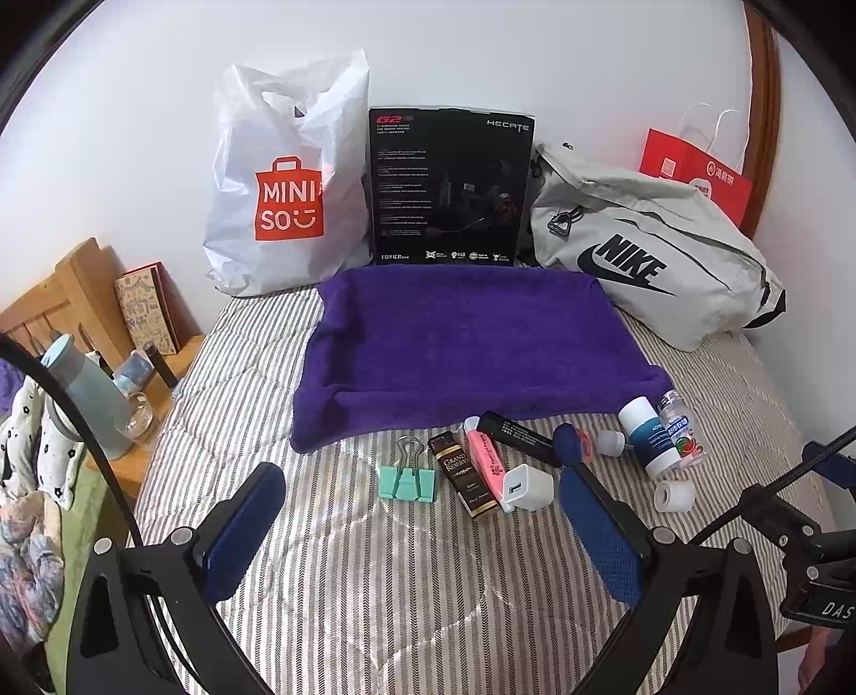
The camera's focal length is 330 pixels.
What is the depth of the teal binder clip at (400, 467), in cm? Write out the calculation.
True size ≈ 4.1 cm
Edge pixels: (379, 467), (434, 469)
Apparent size = √((434 - 379)² + (469 - 467)²) = 55 px
Depth = focal length × true size / apparent size = 330 × 4.1 / 55 = 24.6 cm
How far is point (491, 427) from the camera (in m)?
0.260
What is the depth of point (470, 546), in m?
0.213
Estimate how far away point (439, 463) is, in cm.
25.4
